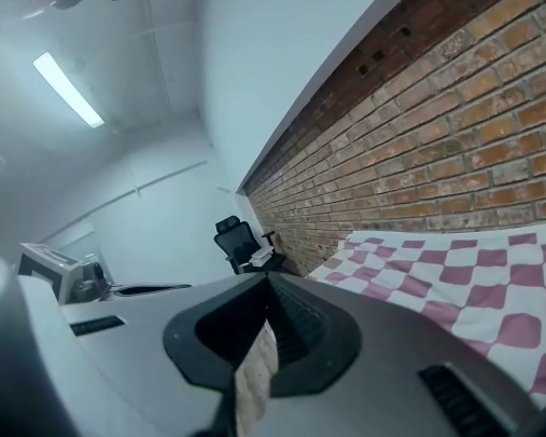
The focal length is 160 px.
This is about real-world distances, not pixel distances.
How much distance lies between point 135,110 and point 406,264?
337.1 cm

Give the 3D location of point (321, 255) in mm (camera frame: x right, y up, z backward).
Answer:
(388, -301, -1291)

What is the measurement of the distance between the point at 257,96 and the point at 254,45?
0.269 meters

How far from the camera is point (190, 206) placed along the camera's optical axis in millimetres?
2424

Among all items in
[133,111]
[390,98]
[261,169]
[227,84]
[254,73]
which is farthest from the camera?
[133,111]

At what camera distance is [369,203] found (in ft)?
2.166

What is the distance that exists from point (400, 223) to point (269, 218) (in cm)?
157.2

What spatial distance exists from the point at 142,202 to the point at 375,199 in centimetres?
296.4

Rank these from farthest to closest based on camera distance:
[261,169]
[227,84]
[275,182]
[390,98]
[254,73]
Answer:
[261,169] → [275,182] → [227,84] → [254,73] → [390,98]

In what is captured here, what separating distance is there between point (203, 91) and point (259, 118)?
1.507m

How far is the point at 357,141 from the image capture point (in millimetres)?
565

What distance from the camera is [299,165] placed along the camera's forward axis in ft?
3.218

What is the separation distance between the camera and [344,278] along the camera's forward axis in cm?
53.6

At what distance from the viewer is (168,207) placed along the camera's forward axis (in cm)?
231.8

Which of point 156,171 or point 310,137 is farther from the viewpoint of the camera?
point 156,171

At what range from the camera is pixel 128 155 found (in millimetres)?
2067

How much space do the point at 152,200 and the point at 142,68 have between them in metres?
1.884

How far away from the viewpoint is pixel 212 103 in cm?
149.5

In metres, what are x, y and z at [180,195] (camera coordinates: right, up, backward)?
(-1.478, 0.330, -2.372)

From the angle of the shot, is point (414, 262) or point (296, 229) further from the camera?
point (296, 229)

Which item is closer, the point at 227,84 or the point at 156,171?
the point at 227,84

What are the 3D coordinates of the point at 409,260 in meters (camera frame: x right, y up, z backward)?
(0.425, -0.145, -0.425)

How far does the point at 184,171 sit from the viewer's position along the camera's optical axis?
2378mm
